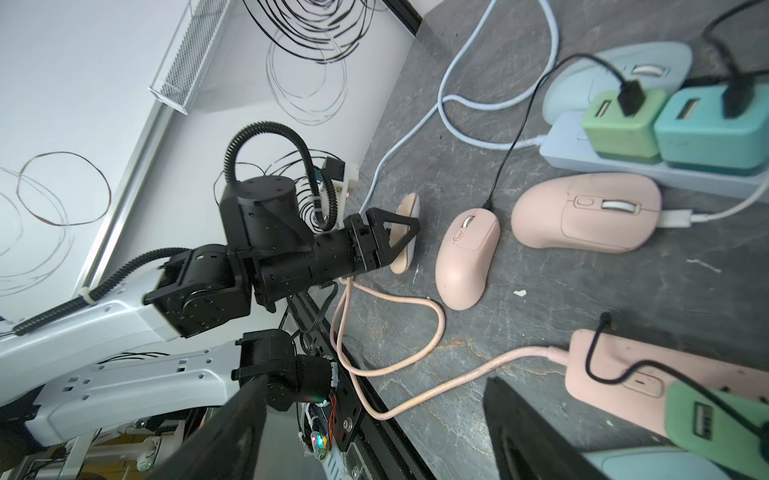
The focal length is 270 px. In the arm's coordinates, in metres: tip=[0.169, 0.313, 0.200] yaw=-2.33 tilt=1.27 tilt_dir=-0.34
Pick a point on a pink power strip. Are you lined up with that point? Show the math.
Pink power strip: at (634, 401)
Spot straight below the gripper: (594, 415)
Gap right in the image ≈ 0.031 m
Gap up in the image ≈ 0.005 m
Image right, in the arm's axes = (cos(yaw), sin(yaw)) = (cos(-2.33), sin(-2.33)) = (-0.688, -0.725)
Image up, in the arm's axes = (-sin(yaw), cos(yaw)) = (0.725, -0.688)
Move = gap right * image right + gap up * image up = 0.031 * (-0.688, -0.725) + 0.005 * (0.725, -0.688) = (-0.018, -0.026) m
Goal = tip + move = (0.169, 0.313) + (-0.018, -0.026) = (0.151, 0.287) m
Distance to move = sqrt((-0.018)^2 + (-0.026)^2) = 0.032 m
Lined up (within 0.02 m)? 0.032 >= 0.02, so no
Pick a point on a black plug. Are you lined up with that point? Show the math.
Black plug: at (631, 97)
Spot straight below the gripper: (594, 415)
Gap right in the image ≈ 0.106 m
Gap up in the image ≈ 0.146 m
Image right, in the arm's axes = (cos(yaw), sin(yaw)) = (cos(-2.33), sin(-2.33)) = (-0.688, -0.725)
Image up, in the arm's axes = (-sin(yaw), cos(yaw)) = (0.725, -0.688)
Move = gap right * image right + gap up * image up = 0.106 * (-0.688, -0.725) + 0.146 * (0.725, -0.688) = (0.033, -0.177) m
Goal = tip + move = (0.169, 0.313) + (0.033, -0.177) = (0.202, 0.136) m
Distance to move = sqrt(0.033^2 + (-0.177)^2) = 0.180 m
Lined up (within 0.02 m)? 0.180 >= 0.02, so no
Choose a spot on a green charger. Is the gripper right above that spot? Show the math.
Green charger: at (623, 139)
Spot straight below the gripper: (594, 415)
Gap right in the image ≈ 0.094 m
Gap up in the image ≈ 0.141 m
Image right, in the arm's axes = (cos(yaw), sin(yaw)) = (cos(-2.33), sin(-2.33)) = (-0.688, -0.725)
Image up, in the arm's axes = (-sin(yaw), cos(yaw)) = (0.725, -0.688)
Move = gap right * image right + gap up * image up = 0.094 * (-0.688, -0.725) + 0.141 * (0.725, -0.688) = (0.038, -0.165) m
Goal = tip + move = (0.169, 0.313) + (0.038, -0.165) = (0.207, 0.148) m
Distance to move = sqrt(0.038^2 + (-0.165)^2) = 0.169 m
Lined up (within 0.02 m)? 0.169 >= 0.02, so no
